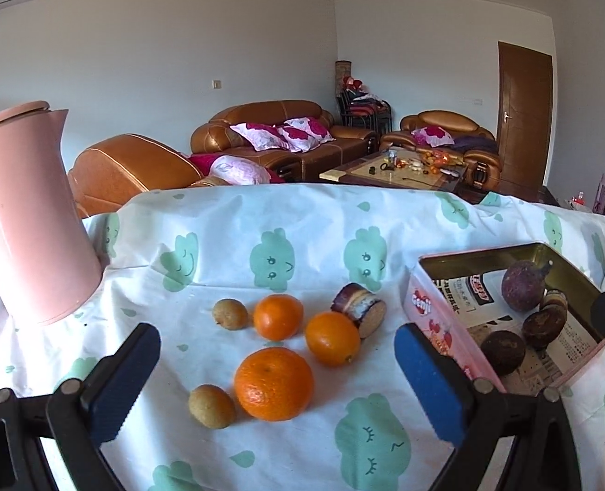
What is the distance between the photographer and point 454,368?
0.249 ft

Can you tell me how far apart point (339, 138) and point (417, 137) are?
1008 mm

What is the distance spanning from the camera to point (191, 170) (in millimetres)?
1078

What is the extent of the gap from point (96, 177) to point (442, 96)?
4309 mm

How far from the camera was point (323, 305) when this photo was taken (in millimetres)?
241

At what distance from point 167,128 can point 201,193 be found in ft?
7.669

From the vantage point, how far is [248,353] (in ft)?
0.644

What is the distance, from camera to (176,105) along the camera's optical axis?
215.0 cm

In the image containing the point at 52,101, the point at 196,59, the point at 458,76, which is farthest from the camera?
the point at 458,76

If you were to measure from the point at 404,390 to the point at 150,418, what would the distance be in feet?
0.540

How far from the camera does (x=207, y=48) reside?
2.171 meters

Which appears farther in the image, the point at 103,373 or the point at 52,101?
the point at 52,101

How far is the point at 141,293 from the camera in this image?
0.233 m

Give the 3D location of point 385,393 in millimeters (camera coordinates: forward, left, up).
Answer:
(163, -56, -96)

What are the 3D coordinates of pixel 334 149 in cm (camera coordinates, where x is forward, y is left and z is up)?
(272.0, -32.7, 95.9)

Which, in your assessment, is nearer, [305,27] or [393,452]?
[393,452]

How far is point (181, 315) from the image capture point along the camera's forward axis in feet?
0.742

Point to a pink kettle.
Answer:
[18, 216]
